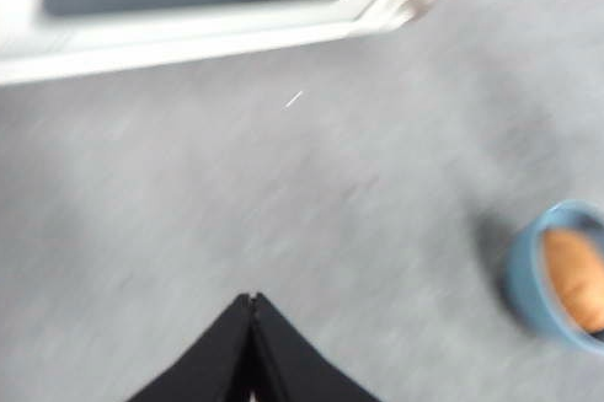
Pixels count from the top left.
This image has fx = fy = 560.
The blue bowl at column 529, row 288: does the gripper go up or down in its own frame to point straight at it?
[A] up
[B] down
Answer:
[B] down
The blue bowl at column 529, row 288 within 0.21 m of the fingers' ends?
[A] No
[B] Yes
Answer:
[A] No
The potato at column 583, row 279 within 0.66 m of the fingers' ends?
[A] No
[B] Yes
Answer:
[B] Yes
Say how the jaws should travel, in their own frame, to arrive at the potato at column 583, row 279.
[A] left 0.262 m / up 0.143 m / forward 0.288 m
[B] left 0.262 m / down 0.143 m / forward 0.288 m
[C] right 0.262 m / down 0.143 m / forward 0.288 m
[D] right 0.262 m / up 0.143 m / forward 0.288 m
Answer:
[C] right 0.262 m / down 0.143 m / forward 0.288 m
